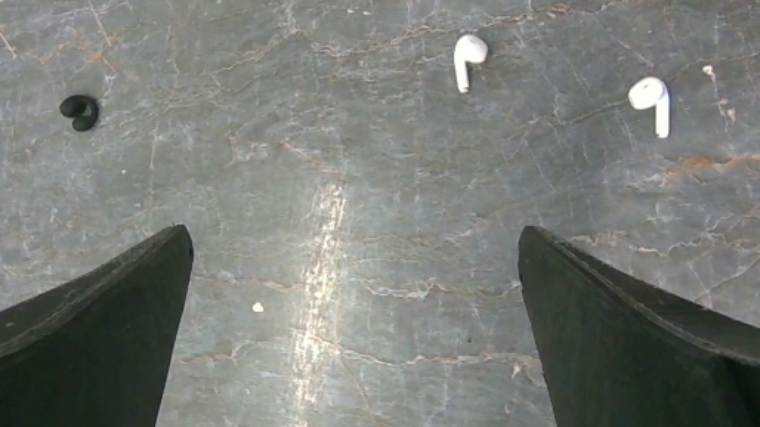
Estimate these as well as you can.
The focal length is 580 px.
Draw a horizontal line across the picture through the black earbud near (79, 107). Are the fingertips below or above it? below
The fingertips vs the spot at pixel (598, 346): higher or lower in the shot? higher
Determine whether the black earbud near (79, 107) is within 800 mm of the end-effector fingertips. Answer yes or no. yes
